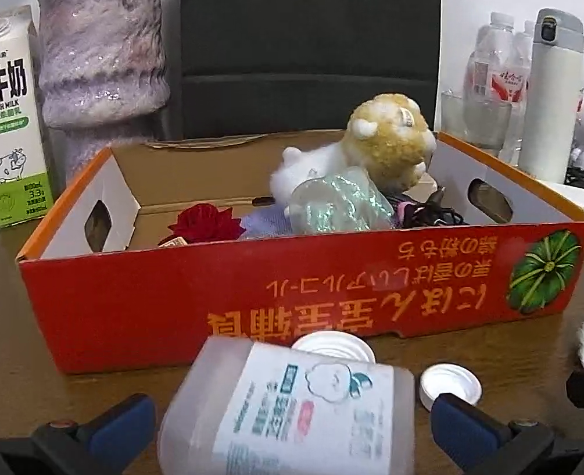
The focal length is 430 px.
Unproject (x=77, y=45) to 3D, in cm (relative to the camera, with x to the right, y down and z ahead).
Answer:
(-19.0, -17.9, 33.0)

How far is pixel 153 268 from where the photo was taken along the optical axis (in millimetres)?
184

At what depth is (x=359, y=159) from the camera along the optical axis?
289mm

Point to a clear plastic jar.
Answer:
(298, 425)

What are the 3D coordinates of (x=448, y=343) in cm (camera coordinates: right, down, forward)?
(9.1, 6.0, 23.4)

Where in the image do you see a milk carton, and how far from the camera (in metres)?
[5, 117], 0.361 metres

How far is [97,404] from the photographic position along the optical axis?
0.191 metres

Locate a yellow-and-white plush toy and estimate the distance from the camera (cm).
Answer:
[386, 146], 27.4 cm

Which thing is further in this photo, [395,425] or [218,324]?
[218,324]

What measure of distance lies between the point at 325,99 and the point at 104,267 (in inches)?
11.77

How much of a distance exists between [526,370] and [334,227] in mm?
142

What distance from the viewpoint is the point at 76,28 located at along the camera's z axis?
0.323m

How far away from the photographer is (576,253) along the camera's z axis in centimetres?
23.3

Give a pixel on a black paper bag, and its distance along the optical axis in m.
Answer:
(310,6), 0.377 m

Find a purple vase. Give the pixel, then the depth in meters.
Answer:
[101,47], 0.337 meters

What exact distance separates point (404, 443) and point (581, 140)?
0.649 meters

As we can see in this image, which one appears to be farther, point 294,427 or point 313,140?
point 313,140

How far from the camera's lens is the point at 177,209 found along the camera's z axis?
16.08 inches

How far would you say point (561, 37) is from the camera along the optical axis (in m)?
0.379

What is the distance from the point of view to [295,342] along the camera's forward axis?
0.694 feet

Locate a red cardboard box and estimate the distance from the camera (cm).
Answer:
(240, 303), 20.1 cm

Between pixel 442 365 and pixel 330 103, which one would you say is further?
pixel 330 103

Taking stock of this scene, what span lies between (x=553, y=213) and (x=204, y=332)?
242 millimetres
